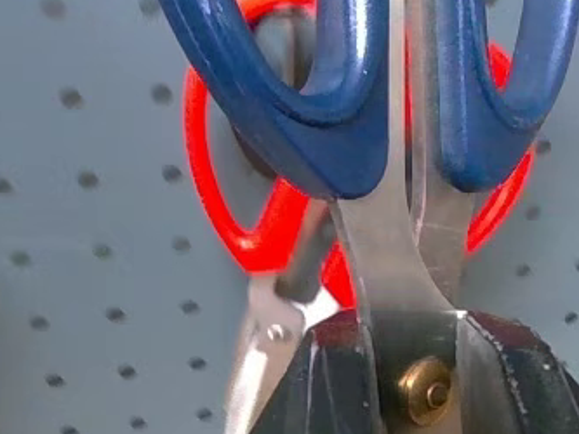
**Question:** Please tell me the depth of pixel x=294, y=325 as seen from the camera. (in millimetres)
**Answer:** 192 millimetres

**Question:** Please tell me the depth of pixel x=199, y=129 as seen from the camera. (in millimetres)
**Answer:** 182 millimetres

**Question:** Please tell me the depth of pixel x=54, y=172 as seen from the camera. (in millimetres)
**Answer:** 212 millimetres

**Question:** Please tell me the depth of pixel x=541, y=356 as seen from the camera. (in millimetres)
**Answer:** 84 millimetres

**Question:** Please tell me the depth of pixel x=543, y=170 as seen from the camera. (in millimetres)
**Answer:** 226 millimetres

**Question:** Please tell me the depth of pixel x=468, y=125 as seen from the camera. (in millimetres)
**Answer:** 96 millimetres

